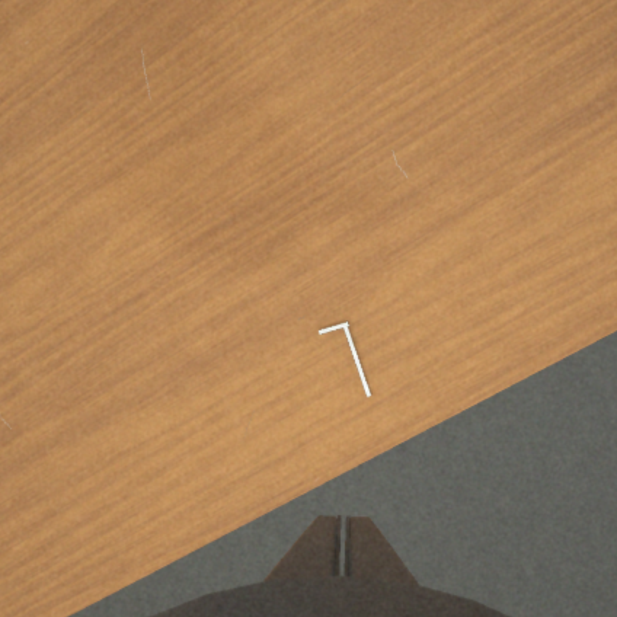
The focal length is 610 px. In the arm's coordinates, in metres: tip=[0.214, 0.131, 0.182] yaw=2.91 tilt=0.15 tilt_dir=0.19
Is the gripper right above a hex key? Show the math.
Hex key: at (352, 349)
Spot straight below the gripper: (400, 330)
Error right in the image ~ -0.025 m
Error up in the image ~ -0.012 m
Image right, in the arm's axes = (cos(yaw), sin(yaw)) = (cos(2.91), sin(2.91)) = (-0.973, 0.230)
Image up, in the arm's axes = (-sin(yaw), cos(yaw)) = (-0.230, -0.973)
Move = error right * image right + error up * image up = -0.025 * (-0.973, 0.230) + (-0.012) * (-0.230, -0.973) = (0.027, 0.006) m
Goal = tip + move = (0.214, 0.131) + (0.027, 0.006) = (0.241, 0.137) m
Distance to move = sqrt(0.027**2 + 0.006**2) = 0.028 m
Lined up (within 0.02 m)? 0.028 >= 0.02, so no
